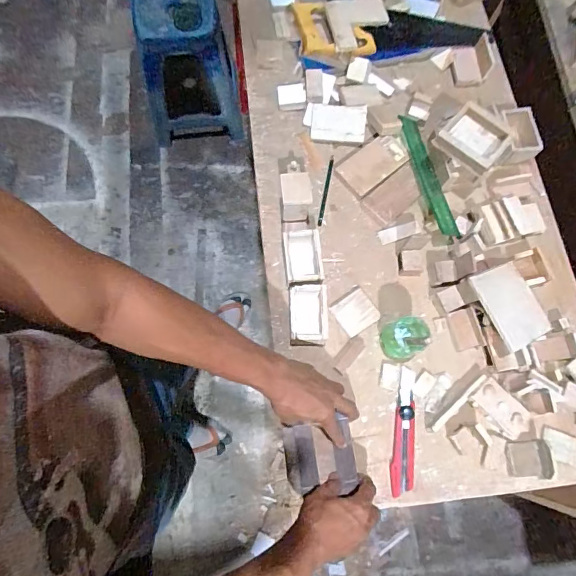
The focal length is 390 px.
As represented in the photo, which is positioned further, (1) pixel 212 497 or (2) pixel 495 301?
(1) pixel 212 497

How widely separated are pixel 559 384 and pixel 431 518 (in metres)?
0.936

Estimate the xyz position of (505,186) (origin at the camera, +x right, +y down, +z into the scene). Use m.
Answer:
(0.393, -0.184, 0.707)

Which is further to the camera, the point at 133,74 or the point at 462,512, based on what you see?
the point at 133,74

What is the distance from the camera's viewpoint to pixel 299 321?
600 millimetres

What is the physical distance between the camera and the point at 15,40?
1736mm

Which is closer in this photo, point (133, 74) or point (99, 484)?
point (99, 484)

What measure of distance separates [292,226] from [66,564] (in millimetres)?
528

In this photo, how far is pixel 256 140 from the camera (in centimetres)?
74.9

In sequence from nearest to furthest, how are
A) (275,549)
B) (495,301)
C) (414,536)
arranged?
(275,549) < (495,301) < (414,536)

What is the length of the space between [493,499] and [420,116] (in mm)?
1323

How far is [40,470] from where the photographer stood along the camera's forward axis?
28.8 cm

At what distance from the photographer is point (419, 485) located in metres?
0.585

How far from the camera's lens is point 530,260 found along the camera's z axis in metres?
0.674

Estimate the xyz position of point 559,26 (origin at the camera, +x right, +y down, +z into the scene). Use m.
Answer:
(0.576, -0.555, 0.828)

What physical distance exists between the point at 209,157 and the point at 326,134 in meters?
1.042

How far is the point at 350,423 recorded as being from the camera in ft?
1.990

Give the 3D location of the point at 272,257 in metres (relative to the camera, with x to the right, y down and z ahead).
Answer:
(-0.026, -0.053, 0.676)

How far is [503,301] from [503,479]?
0.270 meters

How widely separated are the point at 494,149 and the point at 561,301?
0.925 ft

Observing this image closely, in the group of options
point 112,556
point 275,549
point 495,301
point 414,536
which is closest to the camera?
point 112,556

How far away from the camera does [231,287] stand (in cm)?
150.1

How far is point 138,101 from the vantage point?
164.0cm
